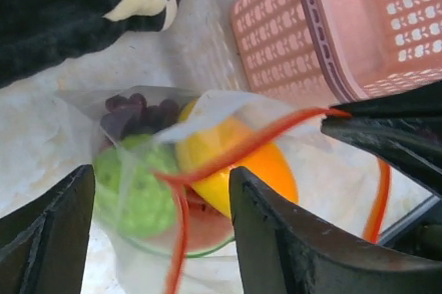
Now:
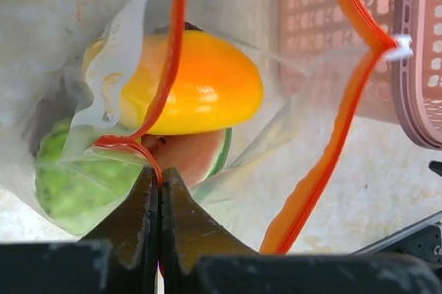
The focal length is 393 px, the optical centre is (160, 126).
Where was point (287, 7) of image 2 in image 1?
[238, 31]
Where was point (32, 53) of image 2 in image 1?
[29, 129]
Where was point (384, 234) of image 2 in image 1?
[405, 210]
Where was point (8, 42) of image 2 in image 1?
[8, 125]
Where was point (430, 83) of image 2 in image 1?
[400, 58]
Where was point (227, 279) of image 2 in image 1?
on the gripper
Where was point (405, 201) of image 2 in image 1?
hidden
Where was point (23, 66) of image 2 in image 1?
[25, 141]
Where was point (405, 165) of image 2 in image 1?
hidden
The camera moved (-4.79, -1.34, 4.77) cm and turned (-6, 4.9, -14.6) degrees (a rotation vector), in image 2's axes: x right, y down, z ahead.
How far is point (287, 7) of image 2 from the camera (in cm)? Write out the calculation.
Match in image 1: (238, 31)
Lens distortion: small
Corrected for the turn = (238, 31) rotated by (6, -4.9, 14.6) degrees = (232, 8)
Shift in x = 232 − 287 = -55 px
Pixels from centre = 232 − 160 = 72 px
Depth = (focal length × move right − pixels from centre × move ahead) ÷ shift = (393 × (-4.79) − 72 × 4.77) ÷ (-55) = (-1882.47 − 343.44) ÷ (-55) = -2225.91 ÷ (-55) = 40.5 cm
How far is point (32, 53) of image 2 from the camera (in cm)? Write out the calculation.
Match in image 1: (29, 129)
Lens distortion: small
Corrected for the turn = (29, 129) rotated by (6, -4.9, 14.6) degrees = (-2, 49)
Shift in x = -2 − 32 = -34 px
Pixels from centre = -2 − 160 = -162 px
Depth = (focal length × move right − pixels from centre × move ahead) ÷ shift = (393 × (-4.79) − (-162) × 4.77) ÷ (-34) = (-1882.47 − (-772.74)) ÷ (-34) = -1109.73 ÷ (-34) = 32.6 cm
